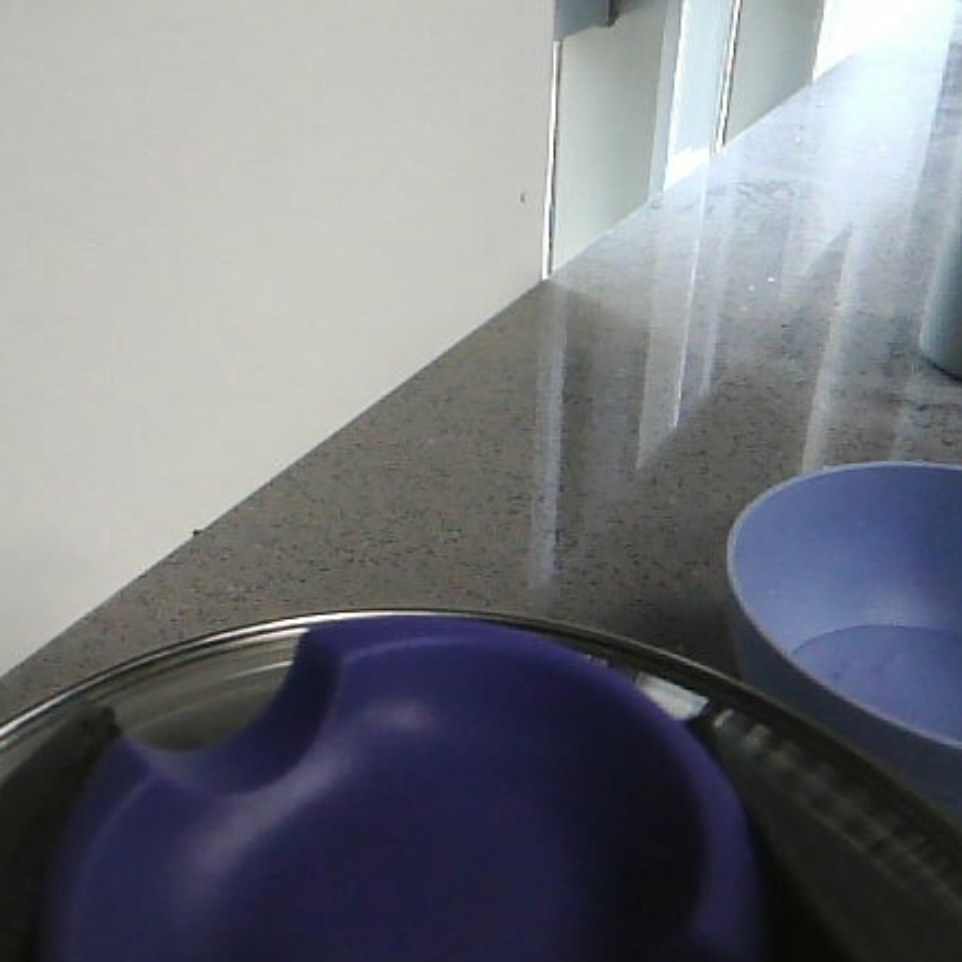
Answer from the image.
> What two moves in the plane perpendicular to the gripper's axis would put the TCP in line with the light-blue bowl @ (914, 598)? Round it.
right 20 cm; down 11 cm
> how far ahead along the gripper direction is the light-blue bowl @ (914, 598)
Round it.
27 cm
